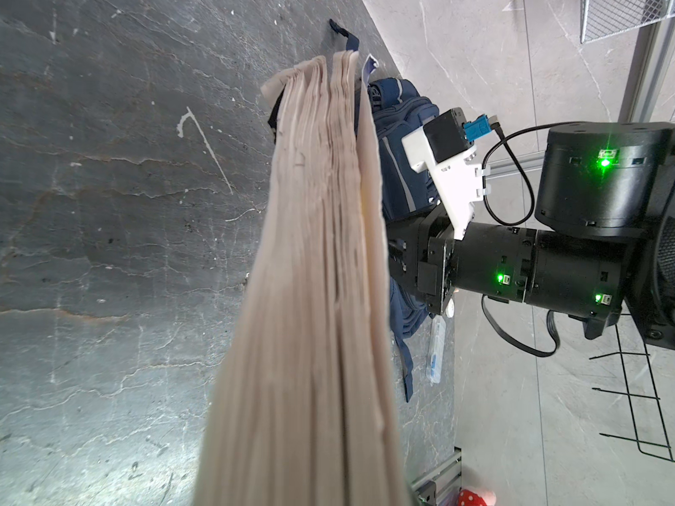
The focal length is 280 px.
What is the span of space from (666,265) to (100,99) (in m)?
0.35

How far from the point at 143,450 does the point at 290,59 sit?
0.35 m

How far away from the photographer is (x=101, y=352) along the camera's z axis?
6.79 inches

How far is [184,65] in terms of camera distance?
21.7cm

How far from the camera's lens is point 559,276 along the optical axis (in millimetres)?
196

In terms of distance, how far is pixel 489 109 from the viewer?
0.67 meters

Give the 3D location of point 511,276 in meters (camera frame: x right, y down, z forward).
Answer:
(0.132, 0.016, 0.213)

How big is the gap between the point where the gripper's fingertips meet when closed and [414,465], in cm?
52.7

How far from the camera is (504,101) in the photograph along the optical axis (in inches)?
25.40

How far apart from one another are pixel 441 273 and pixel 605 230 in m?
0.10

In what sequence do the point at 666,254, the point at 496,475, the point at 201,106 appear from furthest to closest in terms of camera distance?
the point at 201,106 > the point at 666,254 > the point at 496,475

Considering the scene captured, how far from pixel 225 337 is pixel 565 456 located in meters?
0.77

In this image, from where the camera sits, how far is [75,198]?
0.541 ft

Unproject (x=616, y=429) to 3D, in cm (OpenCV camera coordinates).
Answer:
(56.8, 33.5, 58.1)

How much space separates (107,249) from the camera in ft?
0.58

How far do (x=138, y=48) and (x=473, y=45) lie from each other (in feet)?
1.93

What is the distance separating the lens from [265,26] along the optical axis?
28.7cm

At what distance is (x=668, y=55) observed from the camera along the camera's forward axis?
485mm

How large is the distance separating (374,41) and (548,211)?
44.9 centimetres

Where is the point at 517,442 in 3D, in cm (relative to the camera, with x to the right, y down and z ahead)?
(41.7, 41.1, 66.8)

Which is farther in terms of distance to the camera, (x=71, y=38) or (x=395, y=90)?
(x=395, y=90)

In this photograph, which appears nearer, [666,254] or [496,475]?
[496,475]

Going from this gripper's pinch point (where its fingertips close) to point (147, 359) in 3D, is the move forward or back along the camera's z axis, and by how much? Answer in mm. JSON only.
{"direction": "forward", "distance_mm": 95}

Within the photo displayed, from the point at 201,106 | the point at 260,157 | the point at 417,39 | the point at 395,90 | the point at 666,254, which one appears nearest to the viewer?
the point at 666,254

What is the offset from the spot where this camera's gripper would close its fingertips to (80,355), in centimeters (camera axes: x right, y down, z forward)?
(-14.6, 0.7, 6.9)

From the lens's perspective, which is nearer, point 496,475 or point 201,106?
point 496,475

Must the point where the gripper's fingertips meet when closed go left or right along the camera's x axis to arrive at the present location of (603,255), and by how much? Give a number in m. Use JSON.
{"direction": "right", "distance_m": 0.176}
